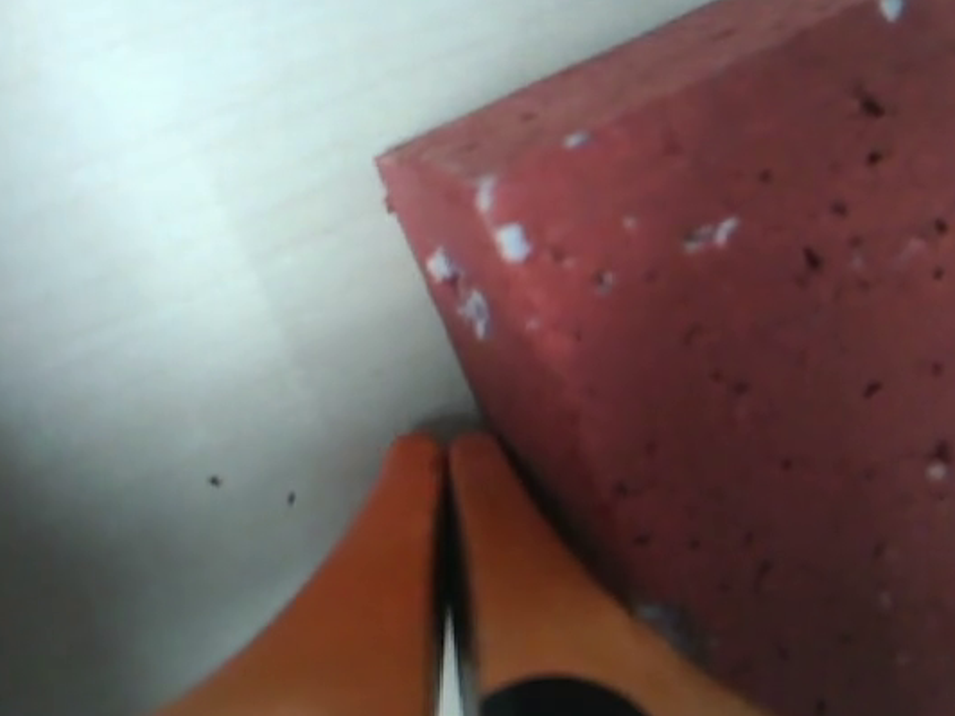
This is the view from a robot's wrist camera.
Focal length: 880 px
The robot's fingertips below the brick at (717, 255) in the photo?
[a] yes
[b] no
a
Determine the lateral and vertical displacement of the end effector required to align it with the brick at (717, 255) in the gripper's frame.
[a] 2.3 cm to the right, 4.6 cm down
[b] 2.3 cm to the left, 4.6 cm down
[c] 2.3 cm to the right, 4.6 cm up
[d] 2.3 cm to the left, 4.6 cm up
c
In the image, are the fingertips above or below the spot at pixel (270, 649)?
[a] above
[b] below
a
